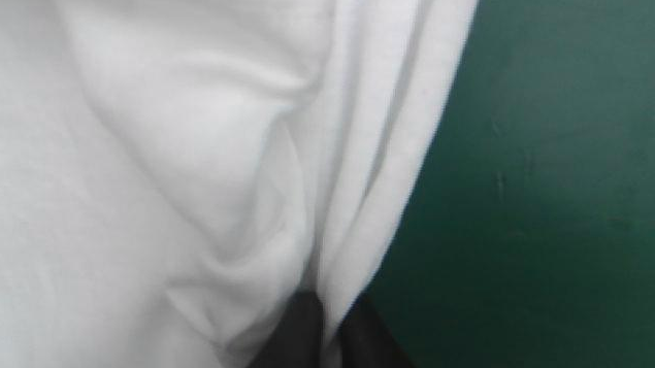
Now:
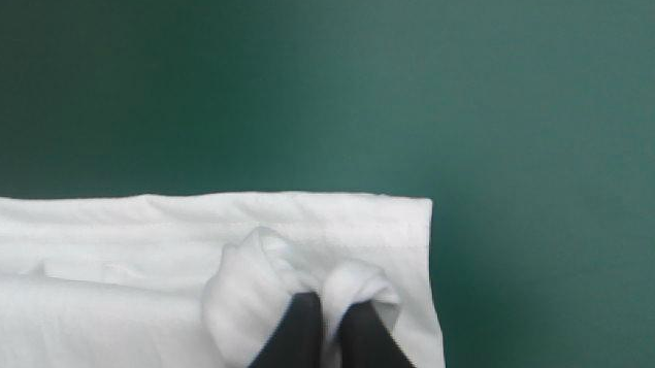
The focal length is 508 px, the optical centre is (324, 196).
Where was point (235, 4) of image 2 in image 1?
out of view
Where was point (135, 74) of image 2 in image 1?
out of view
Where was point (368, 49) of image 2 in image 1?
out of view
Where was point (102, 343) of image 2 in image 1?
out of view
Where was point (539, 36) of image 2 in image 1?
out of view
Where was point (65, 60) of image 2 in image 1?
out of view
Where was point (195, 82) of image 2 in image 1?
out of view
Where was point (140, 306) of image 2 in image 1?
out of view
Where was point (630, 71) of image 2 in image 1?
out of view
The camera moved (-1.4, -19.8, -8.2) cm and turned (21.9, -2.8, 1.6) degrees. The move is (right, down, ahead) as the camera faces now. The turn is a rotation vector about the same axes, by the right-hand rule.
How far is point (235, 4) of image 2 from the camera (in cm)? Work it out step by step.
Match in image 1: out of view, so can't triangulate
Estimated depth ≈ 21.1 cm
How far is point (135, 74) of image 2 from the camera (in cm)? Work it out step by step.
Match in image 1: out of view, so can't triangulate
Estimated depth ≈ 21.8 cm
